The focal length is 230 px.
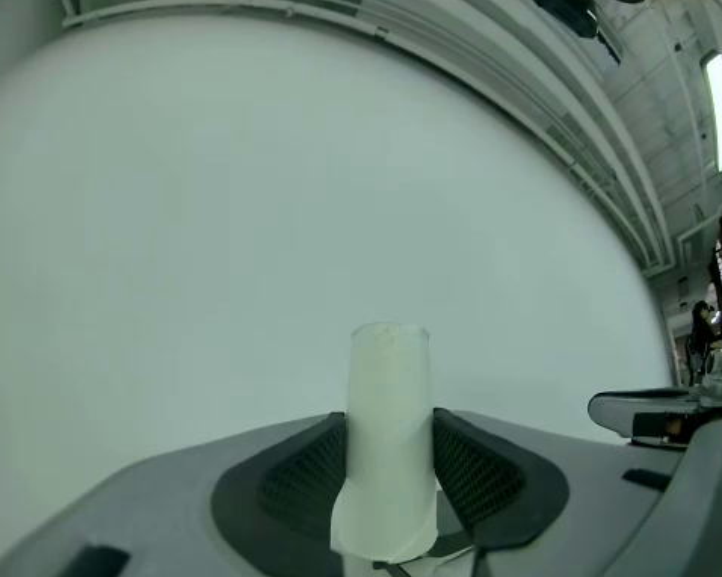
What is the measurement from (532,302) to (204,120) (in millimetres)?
748

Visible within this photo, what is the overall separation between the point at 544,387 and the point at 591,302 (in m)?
0.51

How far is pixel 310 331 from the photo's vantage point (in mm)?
251

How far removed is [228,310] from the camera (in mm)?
233

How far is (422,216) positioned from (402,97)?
1.766 ft

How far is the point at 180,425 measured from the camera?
0.17m

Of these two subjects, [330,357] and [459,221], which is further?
[459,221]

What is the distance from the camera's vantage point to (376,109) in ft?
1.68

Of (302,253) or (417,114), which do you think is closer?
(302,253)

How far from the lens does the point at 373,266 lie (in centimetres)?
31.3

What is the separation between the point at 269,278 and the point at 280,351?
8.6cm

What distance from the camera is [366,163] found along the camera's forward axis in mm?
400

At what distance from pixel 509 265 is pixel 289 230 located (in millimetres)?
435

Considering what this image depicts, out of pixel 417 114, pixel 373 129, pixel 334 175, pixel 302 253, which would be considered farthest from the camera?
pixel 417 114

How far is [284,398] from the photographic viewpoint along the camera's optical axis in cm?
21.4

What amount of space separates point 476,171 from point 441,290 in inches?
17.45

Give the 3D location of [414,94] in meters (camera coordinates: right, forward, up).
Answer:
(0.176, 0.658, 0.692)

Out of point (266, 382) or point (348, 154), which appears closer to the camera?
point (266, 382)

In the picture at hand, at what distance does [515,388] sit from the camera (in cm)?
30.8

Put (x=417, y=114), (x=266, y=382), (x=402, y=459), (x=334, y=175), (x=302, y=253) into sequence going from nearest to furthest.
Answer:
(x=402, y=459) → (x=266, y=382) → (x=302, y=253) → (x=334, y=175) → (x=417, y=114)

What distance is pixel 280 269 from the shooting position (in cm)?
27.0

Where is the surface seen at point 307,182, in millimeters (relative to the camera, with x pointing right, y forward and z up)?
(-85, 337, 166)

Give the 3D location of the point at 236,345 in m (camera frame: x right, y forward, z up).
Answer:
(-0.131, 0.221, -0.058)
